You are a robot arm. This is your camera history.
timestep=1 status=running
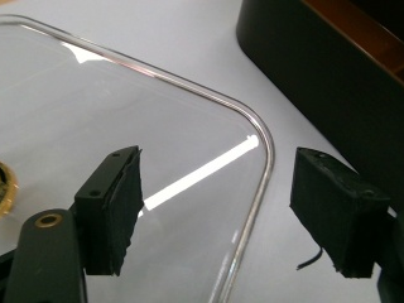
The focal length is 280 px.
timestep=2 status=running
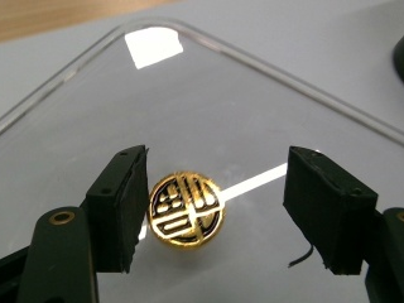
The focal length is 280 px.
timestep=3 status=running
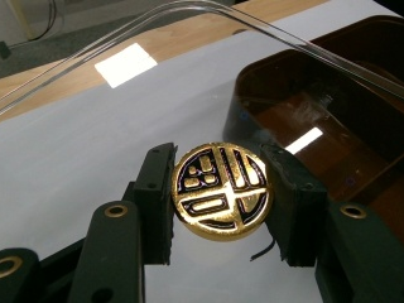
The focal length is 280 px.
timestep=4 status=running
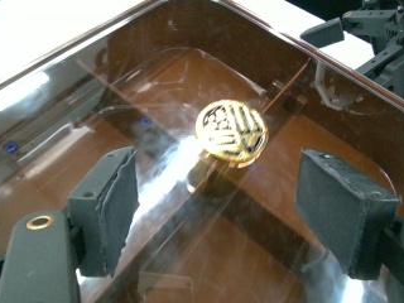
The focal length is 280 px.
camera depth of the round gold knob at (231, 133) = 15 centimeters
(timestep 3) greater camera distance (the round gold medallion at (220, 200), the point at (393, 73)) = the point at (393, 73)
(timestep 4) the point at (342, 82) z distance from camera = 20 centimeters
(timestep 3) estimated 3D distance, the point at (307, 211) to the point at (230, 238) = 2 centimeters
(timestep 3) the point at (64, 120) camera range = 26 centimeters
